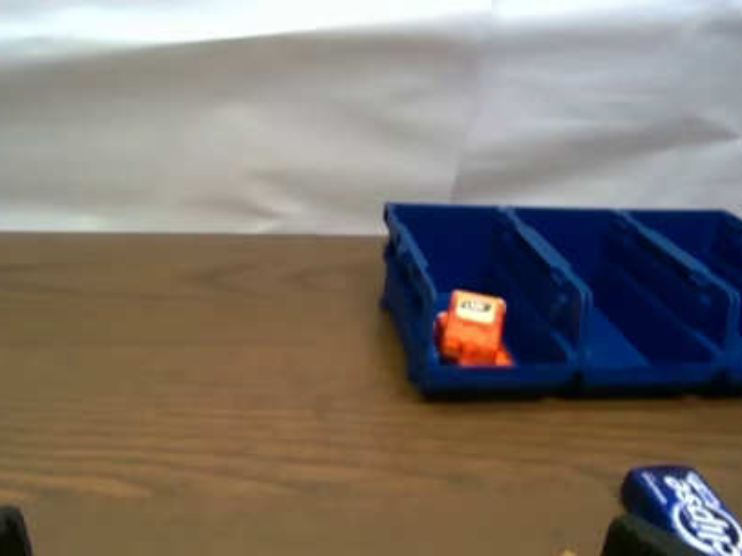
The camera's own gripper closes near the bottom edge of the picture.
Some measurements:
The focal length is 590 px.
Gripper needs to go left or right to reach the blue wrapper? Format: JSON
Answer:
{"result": "right"}
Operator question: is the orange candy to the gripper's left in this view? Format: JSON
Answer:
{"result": false}
